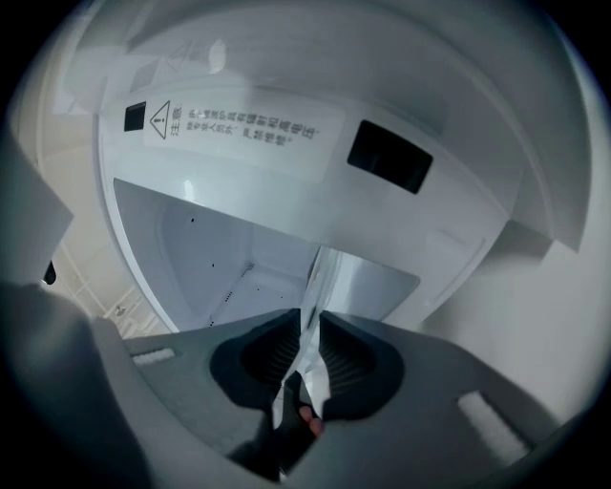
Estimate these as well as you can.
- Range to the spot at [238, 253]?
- About 32.1 cm.
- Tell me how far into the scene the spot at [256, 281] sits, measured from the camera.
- About 36.2 cm.
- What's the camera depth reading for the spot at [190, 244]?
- About 16.5 cm.
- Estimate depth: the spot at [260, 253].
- About 38.8 cm.
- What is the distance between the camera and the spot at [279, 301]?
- About 34.7 cm.
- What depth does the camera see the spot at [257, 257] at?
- About 39.2 cm.
